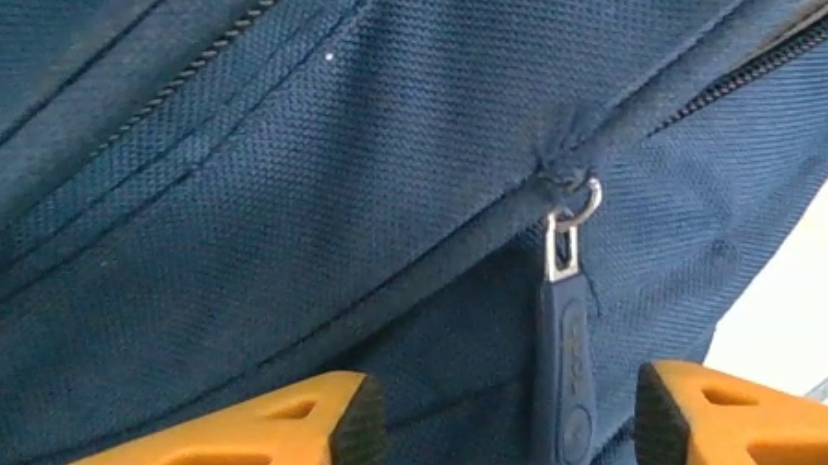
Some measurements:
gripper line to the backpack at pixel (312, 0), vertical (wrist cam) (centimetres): 4.9 up
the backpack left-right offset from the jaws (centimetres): 2.4 left
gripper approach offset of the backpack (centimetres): 1.4
